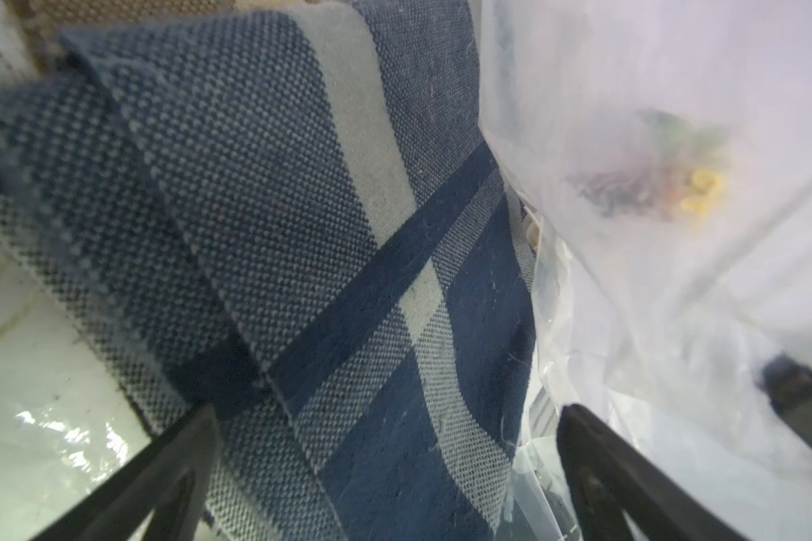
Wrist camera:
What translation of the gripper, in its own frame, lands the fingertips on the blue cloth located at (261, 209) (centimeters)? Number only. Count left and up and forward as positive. [3.7, 4.8, 2.7]
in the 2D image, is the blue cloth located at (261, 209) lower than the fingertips no
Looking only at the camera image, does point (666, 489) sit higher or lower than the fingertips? lower
